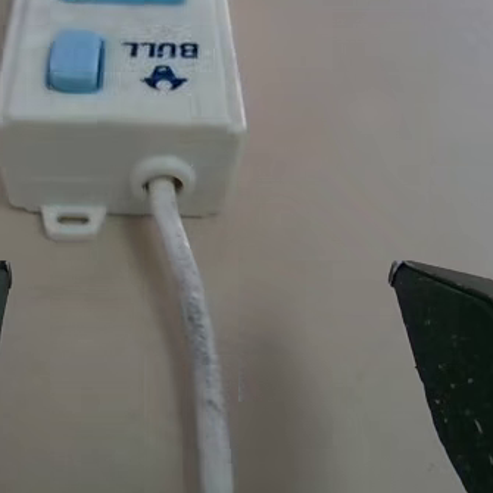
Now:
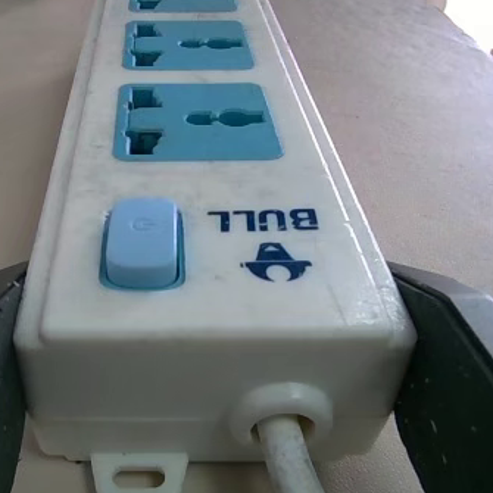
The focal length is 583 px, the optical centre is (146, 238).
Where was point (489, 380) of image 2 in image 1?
on the gripper
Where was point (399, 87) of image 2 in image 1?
out of view
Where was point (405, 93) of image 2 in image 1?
out of view
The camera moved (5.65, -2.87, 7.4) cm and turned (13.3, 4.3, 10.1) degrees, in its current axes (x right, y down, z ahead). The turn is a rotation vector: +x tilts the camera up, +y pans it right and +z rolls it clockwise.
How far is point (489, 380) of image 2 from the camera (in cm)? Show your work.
Match in image 1: it moves with the camera, so can't triangulate
Estimated depth ≈ 6.5 cm
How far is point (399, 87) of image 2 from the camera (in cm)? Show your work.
Match in image 1: out of view, so can't triangulate
Estimated depth ≈ 20.0 cm
